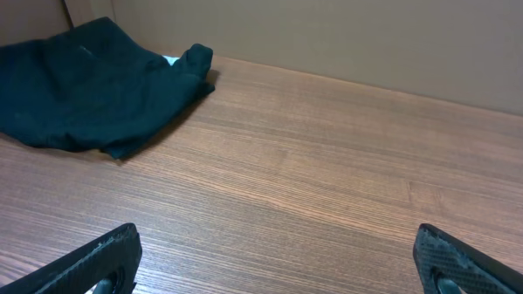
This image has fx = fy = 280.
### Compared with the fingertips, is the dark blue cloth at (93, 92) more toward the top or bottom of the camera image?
Top

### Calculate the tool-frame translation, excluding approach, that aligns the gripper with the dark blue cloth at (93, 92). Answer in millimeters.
Left by 279 millimeters and down by 52 millimeters

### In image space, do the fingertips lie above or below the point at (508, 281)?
Above

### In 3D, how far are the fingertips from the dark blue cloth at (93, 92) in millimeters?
Approx. 441 millimeters

